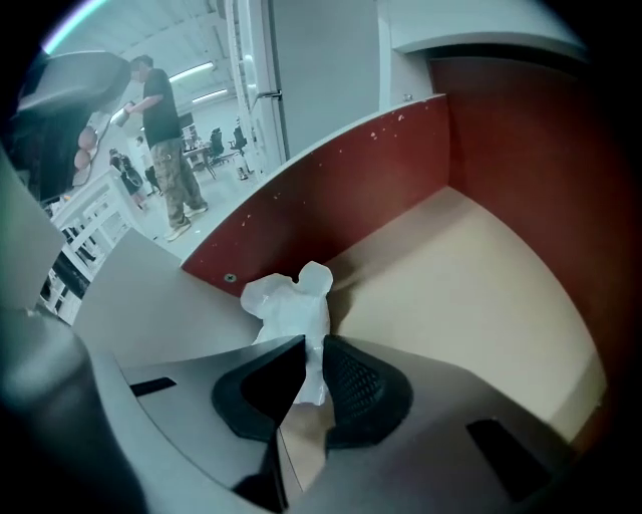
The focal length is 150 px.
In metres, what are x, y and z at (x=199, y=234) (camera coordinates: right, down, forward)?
(-0.984, -0.201, 1.045)

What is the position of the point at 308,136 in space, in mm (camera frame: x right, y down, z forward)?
(-31, -350, 363)

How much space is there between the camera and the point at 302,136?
1.171ft

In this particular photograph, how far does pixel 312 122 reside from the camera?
1.113 feet

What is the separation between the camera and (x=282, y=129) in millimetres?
326

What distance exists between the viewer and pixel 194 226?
112.0 centimetres

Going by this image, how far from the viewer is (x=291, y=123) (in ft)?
1.06

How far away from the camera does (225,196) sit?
1.49m

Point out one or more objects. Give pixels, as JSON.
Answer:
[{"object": "white crumpled paper", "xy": [292, 299]}, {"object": "person", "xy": [159, 141]}, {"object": "open drawer", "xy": [471, 291]}]

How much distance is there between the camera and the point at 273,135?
0.33 m

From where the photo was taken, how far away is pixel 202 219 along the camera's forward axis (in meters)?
1.19

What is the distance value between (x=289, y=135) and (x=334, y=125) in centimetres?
13.9
